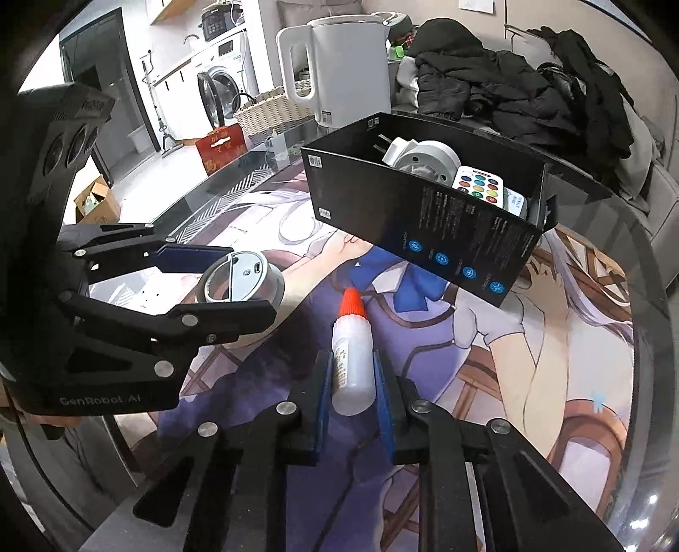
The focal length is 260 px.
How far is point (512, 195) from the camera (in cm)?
16.8
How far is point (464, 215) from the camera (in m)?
0.130
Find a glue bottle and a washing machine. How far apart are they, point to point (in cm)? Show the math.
Glue bottle: pixel (352, 334), depth ≈ 11.7 cm
Washing machine: pixel (232, 85), depth ≈ 98.3 cm
Difference in the image plane ≈ 135.8 cm
Depth difference = 98.3 - 11.7 = 86.6 cm
Total distance = √(difference in the image plane² + depth difference²) = √(135.8² + 86.6²) = 161.1 cm
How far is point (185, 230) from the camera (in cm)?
24.8
